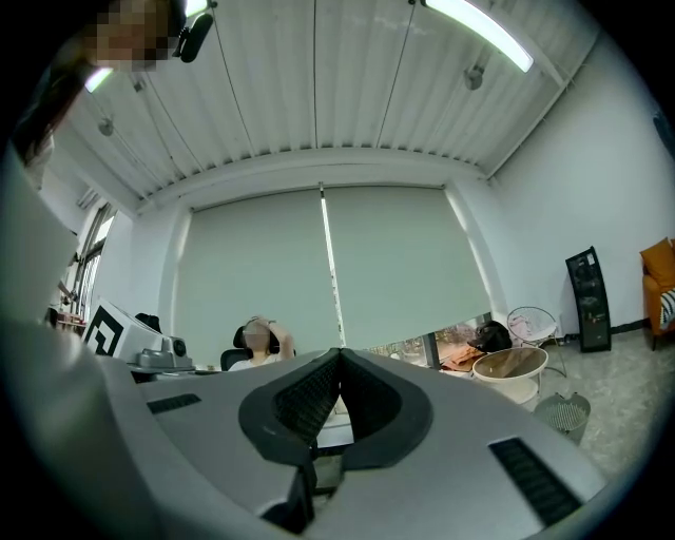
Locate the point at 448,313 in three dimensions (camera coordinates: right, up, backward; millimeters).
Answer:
(1084, -422, -1392)

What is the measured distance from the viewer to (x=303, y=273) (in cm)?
143.1

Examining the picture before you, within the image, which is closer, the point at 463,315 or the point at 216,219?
the point at 463,315

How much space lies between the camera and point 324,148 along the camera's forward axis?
5.297ft

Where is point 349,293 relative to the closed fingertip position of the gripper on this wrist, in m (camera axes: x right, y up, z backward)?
(0.087, -0.143, -1.296)

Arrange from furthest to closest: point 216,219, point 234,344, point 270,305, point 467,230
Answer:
point 467,230 → point 216,219 → point 270,305 → point 234,344

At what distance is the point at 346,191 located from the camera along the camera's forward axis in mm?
1789

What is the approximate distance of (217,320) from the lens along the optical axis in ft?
4.056

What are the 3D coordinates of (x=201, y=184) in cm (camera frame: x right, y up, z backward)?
(-164.4, 104.1, -138.7)

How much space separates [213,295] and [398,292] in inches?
70.09

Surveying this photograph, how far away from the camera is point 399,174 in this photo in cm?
180.8

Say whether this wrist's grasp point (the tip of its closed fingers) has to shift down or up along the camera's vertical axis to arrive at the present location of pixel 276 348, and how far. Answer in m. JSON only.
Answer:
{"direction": "down", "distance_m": 0.445}

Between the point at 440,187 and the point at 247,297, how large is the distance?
285.6 centimetres

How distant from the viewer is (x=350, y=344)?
126.4cm

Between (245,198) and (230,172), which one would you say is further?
(245,198)

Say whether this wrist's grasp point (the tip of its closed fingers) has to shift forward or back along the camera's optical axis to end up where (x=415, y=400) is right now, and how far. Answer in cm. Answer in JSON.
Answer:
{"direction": "back", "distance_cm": 5.6}

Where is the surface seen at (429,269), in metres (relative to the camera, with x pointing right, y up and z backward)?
(0.929, 0.024, -1.533)

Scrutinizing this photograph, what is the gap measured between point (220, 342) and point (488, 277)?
9.571 feet

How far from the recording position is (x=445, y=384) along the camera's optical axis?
0.055 metres

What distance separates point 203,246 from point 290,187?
1.226 metres

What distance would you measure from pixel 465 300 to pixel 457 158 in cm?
213.7

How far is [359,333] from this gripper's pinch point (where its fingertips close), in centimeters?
129.2

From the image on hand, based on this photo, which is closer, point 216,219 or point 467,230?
point 216,219

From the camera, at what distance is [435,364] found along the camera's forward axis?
126.7cm

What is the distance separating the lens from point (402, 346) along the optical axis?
60.36 inches

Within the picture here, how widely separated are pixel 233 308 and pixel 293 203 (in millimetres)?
1271

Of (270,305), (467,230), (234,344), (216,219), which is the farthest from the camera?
(467,230)
